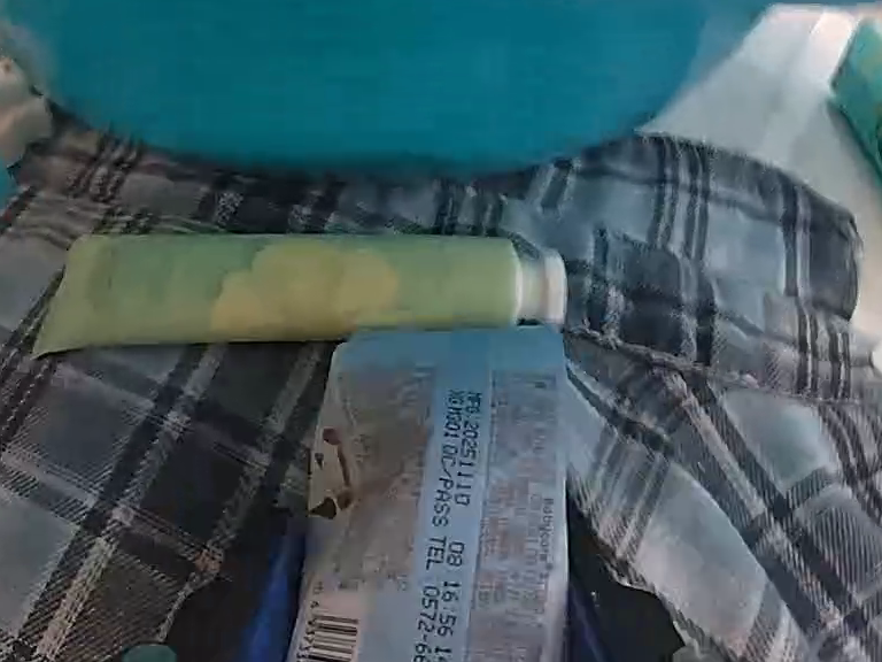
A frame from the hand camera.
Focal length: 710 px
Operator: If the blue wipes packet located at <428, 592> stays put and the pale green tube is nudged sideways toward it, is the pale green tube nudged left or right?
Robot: Right
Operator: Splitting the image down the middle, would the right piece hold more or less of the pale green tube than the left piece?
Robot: Less
